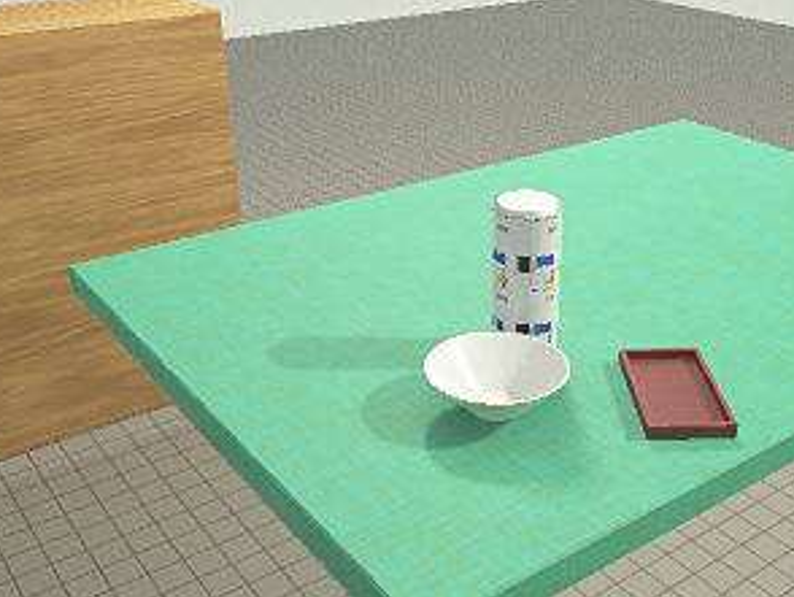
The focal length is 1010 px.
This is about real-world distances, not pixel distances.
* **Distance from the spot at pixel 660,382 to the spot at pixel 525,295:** 12.5 centimetres
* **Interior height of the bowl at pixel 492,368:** 3.3 centimetres
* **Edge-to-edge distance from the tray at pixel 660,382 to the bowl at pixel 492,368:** 5.6 centimetres
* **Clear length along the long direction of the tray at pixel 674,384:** 10.6 centimetres
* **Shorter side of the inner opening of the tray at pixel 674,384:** 5.7 centimetres
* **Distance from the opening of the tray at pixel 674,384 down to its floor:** 0.8 centimetres
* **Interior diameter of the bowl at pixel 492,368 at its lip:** 10.2 centimetres
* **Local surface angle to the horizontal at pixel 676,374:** 0°
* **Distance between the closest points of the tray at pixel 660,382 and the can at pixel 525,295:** 5.1 centimetres
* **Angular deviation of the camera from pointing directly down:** 64°
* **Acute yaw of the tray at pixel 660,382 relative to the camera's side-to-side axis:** 89°
